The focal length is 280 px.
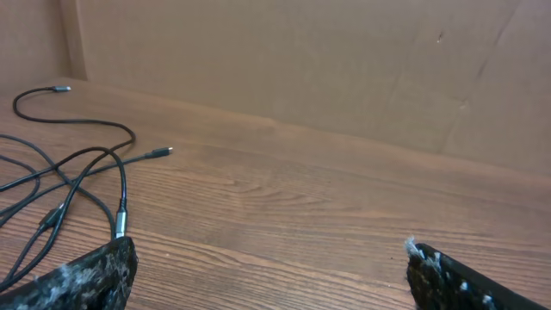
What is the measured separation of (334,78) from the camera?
572mm

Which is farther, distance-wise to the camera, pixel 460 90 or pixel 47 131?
pixel 460 90

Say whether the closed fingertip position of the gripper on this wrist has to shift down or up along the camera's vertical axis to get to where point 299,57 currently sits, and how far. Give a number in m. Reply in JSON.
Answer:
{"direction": "up", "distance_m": 0.231}

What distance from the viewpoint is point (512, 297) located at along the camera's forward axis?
61mm

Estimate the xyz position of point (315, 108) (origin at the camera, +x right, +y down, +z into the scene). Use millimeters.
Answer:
(84, -102, 605)

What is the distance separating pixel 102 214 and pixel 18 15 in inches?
19.13

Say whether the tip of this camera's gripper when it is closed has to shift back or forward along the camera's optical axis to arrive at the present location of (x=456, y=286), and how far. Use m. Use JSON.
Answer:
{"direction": "back", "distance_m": 0.024}

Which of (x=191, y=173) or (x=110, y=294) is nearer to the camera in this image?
(x=110, y=294)

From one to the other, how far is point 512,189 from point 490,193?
0.068 meters

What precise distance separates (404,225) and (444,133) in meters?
0.317

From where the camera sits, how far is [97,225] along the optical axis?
0.300m

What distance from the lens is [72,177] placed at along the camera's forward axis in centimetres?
35.8

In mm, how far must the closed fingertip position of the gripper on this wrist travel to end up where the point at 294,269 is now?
217

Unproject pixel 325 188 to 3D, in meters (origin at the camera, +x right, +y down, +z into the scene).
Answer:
(0.074, 0.050, 0.428)

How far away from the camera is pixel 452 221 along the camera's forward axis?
0.407 meters

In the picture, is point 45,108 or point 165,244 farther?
point 45,108

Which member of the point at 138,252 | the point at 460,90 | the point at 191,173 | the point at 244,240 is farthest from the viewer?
the point at 460,90

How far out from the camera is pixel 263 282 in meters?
0.274

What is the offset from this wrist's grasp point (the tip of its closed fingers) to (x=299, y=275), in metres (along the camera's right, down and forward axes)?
(0.024, 0.090, 0.191)

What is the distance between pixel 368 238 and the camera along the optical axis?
34.9 centimetres

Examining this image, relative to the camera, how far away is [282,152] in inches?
19.70

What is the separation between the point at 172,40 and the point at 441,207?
0.588 m

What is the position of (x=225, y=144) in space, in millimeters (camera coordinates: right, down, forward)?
(-89, -20, 495)

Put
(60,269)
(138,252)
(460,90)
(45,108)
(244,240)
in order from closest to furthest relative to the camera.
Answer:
(60,269), (138,252), (244,240), (45,108), (460,90)

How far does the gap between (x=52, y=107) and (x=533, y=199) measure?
35.15 inches

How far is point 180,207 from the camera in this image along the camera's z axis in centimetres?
34.3

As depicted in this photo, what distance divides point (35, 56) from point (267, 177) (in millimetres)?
558
